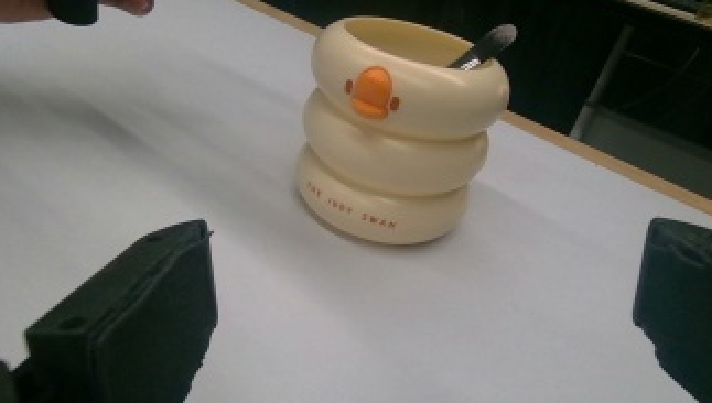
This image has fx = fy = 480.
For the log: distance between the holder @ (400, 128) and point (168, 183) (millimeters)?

137 millimeters

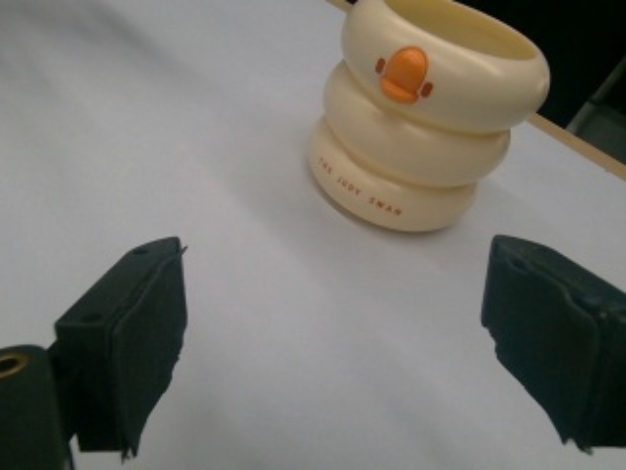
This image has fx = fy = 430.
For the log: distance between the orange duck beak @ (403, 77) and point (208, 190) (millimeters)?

112 millimeters

